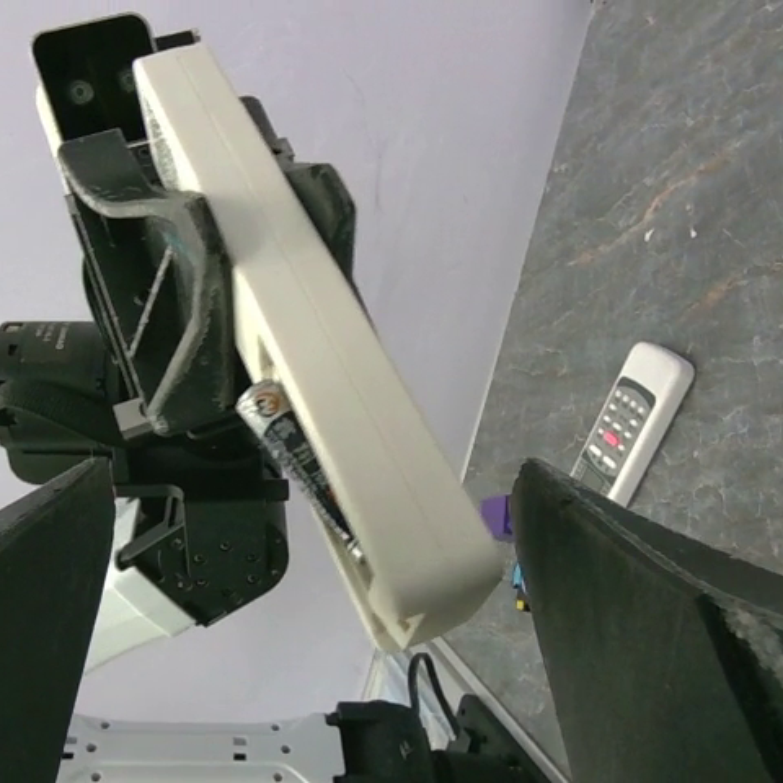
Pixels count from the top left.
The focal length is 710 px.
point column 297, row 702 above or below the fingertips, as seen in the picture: below
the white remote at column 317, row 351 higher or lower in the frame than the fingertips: higher
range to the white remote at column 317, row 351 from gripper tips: 0.03 m
